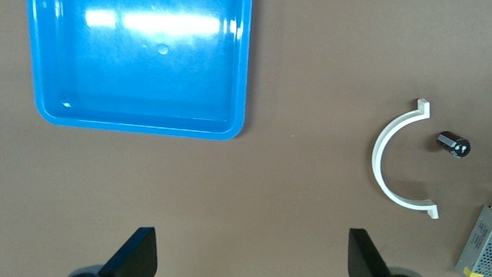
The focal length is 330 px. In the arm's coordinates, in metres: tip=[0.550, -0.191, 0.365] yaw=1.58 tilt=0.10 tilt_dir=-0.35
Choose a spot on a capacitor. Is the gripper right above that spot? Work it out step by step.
Capacitor: at (458, 146)
Where the gripper would land: (274, 118)
Gap right in the picture ≈ 0.271 m
Gap up in the picture ≈ -0.035 m
Picture right, in the arm's axes = (cos(yaw), sin(yaw)) = (cos(1.58), sin(1.58)) = (-0.009, 1.000)
Picture up, in the arm's axes = (-sin(yaw), cos(yaw)) = (-1.000, -0.009)
Move = gap right × picture right + gap up × picture up = 0.271 × (-0.009, 1.000) + (-0.035) × (-1.000, -0.009) = (0.033, 0.271) m
Target = tip + move = (0.550, -0.191) + (0.033, 0.271) = (0.583, 0.080) m
Length of the move = √(0.033² + 0.271²) = 0.273 m
Lined up (within 0.02 m)? 0.273 ≥ 0.02, so no
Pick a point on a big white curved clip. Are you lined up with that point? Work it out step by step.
Big white curved clip: at (420, 114)
Where the gripper would land: (274, 118)
Gap right in the picture ≈ 0.223 m
Gap up in the picture ≈ 0.008 m
Picture right, in the arm's axes = (cos(yaw), sin(yaw)) = (cos(1.58), sin(1.58)) = (-0.009, 1.000)
Picture up, in the arm's axes = (-sin(yaw), cos(yaw)) = (-1.000, -0.009)
Move = gap right × picture right + gap up × picture up = 0.223 × (-0.009, 1.000) + 0.008 × (-1.000, -0.009) = (-0.010, 0.223) m
Target = tip + move = (0.550, -0.191) + (-0.010, 0.223) = (0.540, 0.032) m
Length of the move = √((-0.010)² + 0.223²) = 0.223 m
Lined up (within 0.02 m)? 0.223 ≥ 0.02, so no
